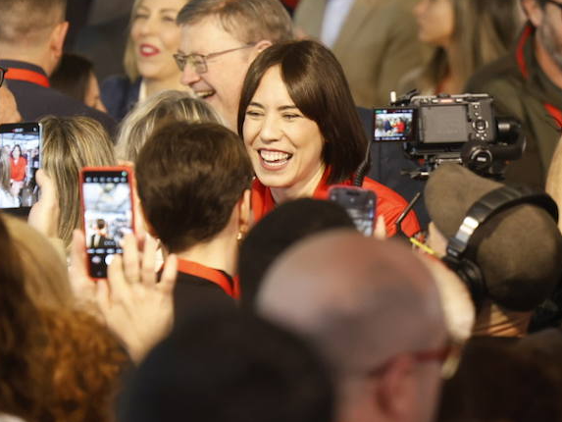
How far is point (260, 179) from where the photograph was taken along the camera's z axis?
30.5ft

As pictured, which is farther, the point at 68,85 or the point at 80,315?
the point at 68,85

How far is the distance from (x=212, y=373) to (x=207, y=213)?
11.2 ft

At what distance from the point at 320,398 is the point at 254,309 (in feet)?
3.18

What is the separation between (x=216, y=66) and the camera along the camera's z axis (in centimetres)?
1042

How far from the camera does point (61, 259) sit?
6.75 metres

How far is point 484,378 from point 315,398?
142cm

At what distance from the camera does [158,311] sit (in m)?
6.99

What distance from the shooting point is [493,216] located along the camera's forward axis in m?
7.43

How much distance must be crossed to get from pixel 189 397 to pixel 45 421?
2003 millimetres

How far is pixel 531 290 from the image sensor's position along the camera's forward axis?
7.39 metres

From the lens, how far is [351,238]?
4.97 metres

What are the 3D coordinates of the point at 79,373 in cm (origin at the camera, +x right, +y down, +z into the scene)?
(-33, 27, 615)

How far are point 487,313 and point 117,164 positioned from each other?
0.89m

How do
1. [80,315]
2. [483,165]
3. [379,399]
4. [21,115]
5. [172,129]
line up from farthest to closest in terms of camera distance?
[21,115] → [483,165] → [172,129] → [80,315] → [379,399]

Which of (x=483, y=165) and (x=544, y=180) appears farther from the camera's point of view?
(x=544, y=180)

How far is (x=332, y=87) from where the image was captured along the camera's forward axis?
360 inches

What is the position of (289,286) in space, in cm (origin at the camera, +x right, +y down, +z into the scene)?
(1, 10, 485)

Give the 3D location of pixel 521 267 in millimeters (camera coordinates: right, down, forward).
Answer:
(468, 110, 7339)

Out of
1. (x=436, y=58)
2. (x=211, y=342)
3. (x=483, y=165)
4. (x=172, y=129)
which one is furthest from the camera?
(x=436, y=58)

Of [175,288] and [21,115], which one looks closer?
[175,288]

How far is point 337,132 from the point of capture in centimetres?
917

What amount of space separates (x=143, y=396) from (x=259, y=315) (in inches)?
10.2
